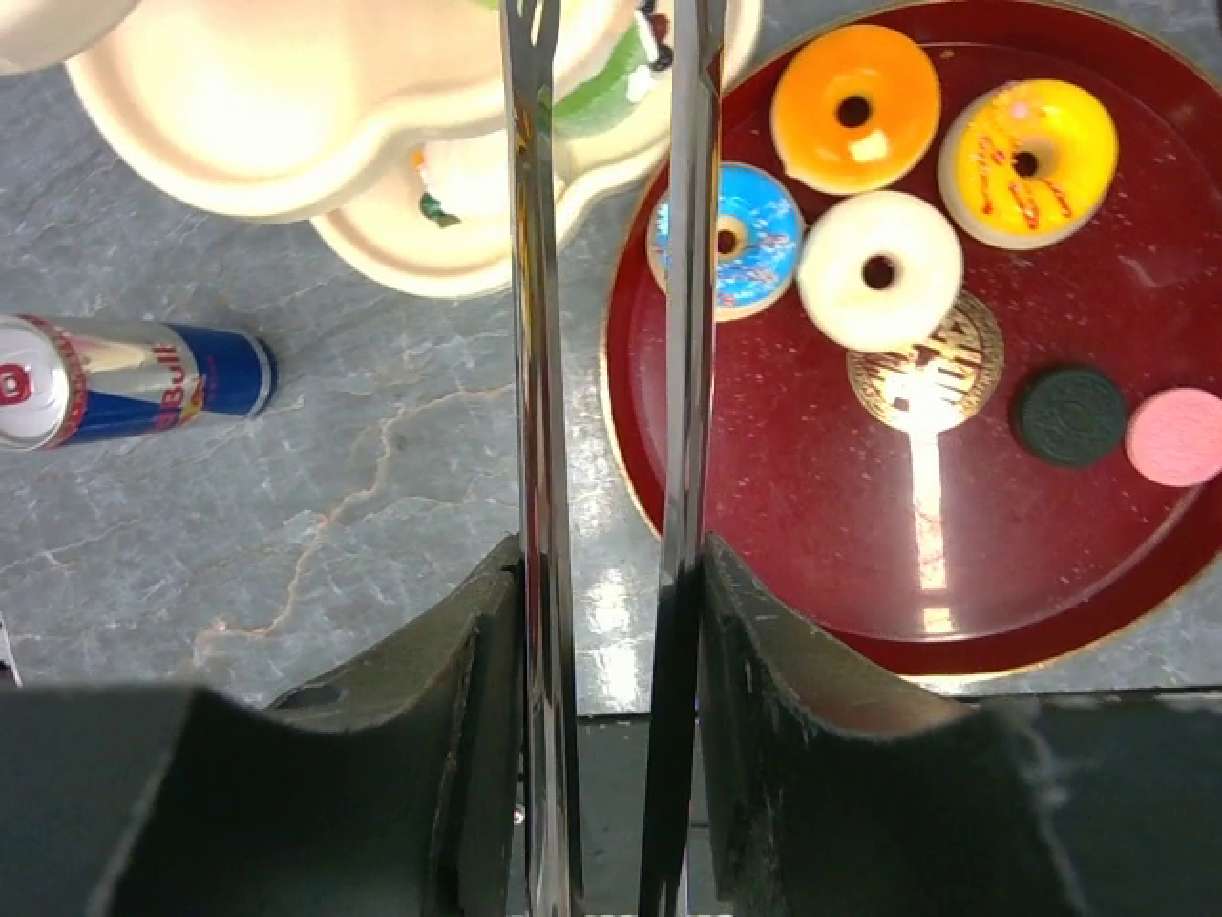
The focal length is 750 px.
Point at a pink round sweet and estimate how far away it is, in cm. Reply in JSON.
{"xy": [1173, 440], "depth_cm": 33.4}
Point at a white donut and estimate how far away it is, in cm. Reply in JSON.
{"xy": [884, 230], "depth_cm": 32.0}
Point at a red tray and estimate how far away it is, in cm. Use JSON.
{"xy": [957, 554], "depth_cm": 36.3}
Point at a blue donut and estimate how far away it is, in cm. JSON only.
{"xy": [757, 205], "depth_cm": 32.5}
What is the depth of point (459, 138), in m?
0.243
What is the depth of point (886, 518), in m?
0.365
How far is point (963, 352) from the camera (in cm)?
34.9
